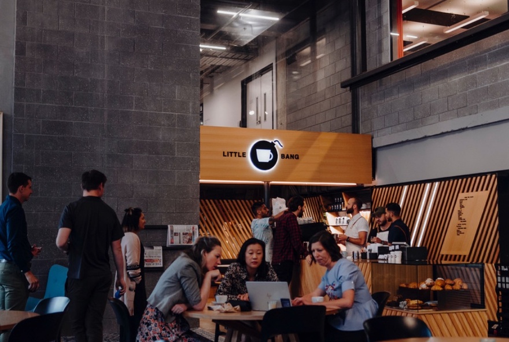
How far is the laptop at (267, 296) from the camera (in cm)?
440.6
